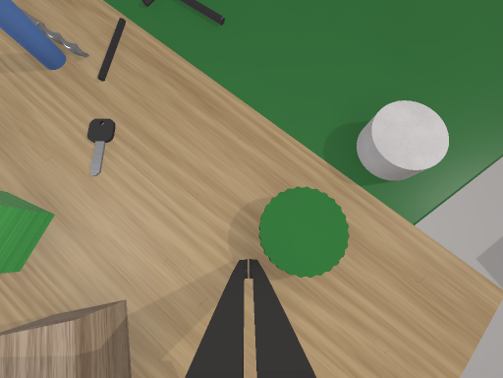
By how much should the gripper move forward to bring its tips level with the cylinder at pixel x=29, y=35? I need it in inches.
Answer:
The cylinder at pixel x=29, y=35: 2.2 in.
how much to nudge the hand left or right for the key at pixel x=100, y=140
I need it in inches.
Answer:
4.7 in left, more or less.
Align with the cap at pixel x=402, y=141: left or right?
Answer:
My answer: right.
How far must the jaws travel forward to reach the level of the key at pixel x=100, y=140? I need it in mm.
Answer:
About 47 mm along the axis.
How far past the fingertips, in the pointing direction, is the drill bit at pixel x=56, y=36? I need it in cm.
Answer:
9.0 cm more.
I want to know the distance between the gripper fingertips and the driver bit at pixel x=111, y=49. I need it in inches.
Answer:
Around 8.7 in to the driver bit at pixel x=111, y=49.
